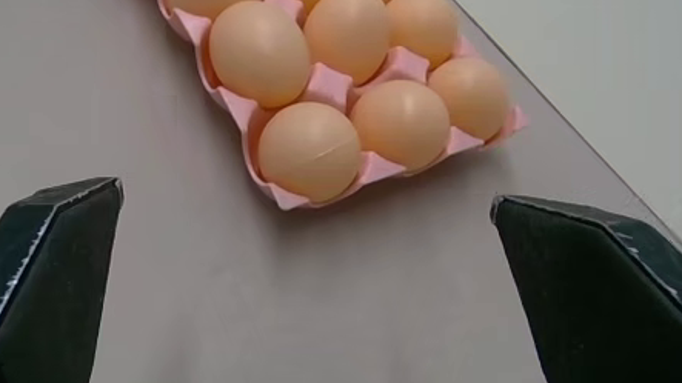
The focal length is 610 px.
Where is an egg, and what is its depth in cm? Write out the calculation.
Location: (308, 145)
Edge pixels: (264, 127), (357, 171)
Size in the image = sqrt((357 - 264)^2 + (171 - 127)^2) = 103 px
True size ≈ 3.9 cm
Distance from the camera = focal length * true size / size in the image = 610 * 3.9 / 103 = 23.1 cm
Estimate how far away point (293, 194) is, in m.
0.23
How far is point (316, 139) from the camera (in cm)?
22.6
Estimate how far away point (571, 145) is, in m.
0.32
